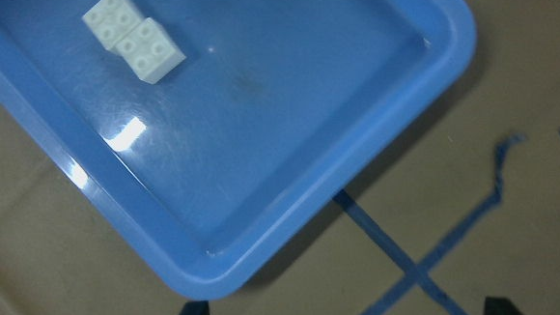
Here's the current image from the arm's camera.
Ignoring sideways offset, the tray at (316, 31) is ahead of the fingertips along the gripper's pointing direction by 171 mm.
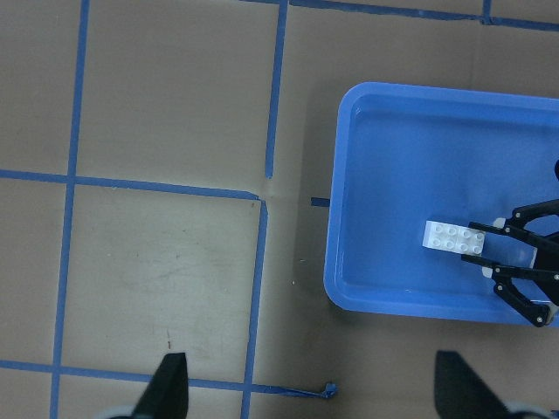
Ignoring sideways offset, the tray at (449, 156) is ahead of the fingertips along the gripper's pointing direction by 345 mm.
